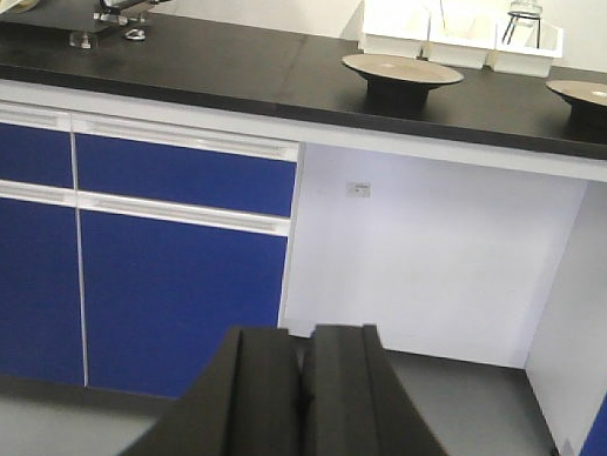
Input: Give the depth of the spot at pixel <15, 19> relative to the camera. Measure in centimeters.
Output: That's 106.5 cm.
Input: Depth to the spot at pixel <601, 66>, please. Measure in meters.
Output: 1.575 m.
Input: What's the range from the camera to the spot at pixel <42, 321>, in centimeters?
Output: Depth: 115.7 cm.
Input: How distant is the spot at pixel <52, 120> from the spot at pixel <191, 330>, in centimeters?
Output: The distance is about 46.8 cm.
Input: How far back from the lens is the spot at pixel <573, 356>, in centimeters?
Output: Roughly 130.8 cm.
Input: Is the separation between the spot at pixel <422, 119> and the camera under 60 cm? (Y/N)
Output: N
